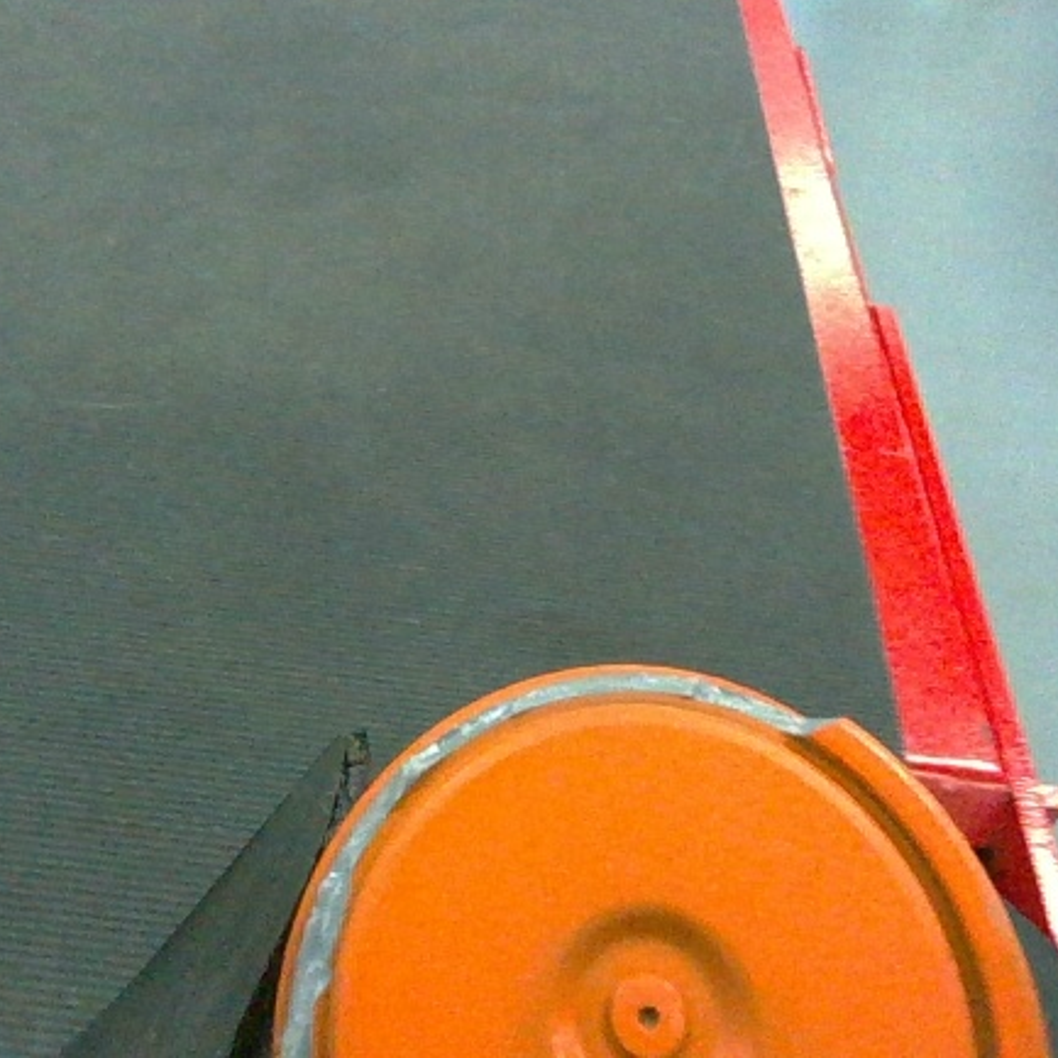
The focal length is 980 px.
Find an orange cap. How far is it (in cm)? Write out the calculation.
Position in the image: (663, 890)
Opposite edges: (318, 861), (978, 861)
Size in pixels = 978 − 318 = 660 px
Actual size ≈ 4.5 cm
Distance from the camera = focal length × actual size / size in pixels = 980 × 4.5 / 660 = 6.7 cm
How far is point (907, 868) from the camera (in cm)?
6.3
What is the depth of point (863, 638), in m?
0.30
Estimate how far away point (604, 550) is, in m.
0.31
